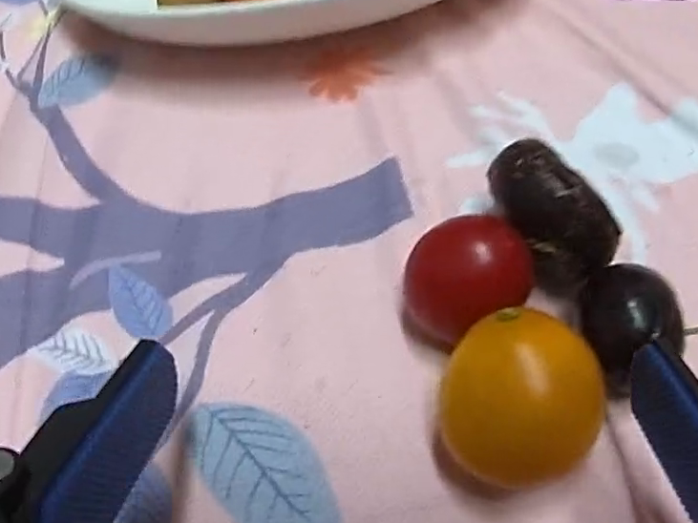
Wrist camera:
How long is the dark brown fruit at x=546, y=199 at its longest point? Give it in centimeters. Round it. I'd guess 4cm.
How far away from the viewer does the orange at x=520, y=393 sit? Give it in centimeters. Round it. About 10cm.
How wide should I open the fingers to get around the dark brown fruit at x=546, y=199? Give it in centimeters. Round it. I'd say 2cm.
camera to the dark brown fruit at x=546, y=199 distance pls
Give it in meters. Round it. Around 0.13m.
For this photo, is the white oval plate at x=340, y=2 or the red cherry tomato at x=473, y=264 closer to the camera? The red cherry tomato is closer to the camera.
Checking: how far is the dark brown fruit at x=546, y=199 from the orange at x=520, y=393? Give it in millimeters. Roughly 48mm.
